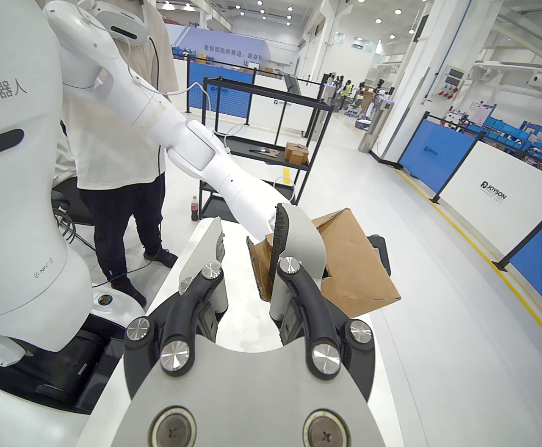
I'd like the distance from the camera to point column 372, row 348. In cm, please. 7
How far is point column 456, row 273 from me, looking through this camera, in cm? 180
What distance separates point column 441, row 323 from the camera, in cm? 136
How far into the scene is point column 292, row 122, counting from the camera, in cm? 388
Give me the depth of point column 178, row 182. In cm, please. 219
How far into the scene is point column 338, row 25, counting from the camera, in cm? 450
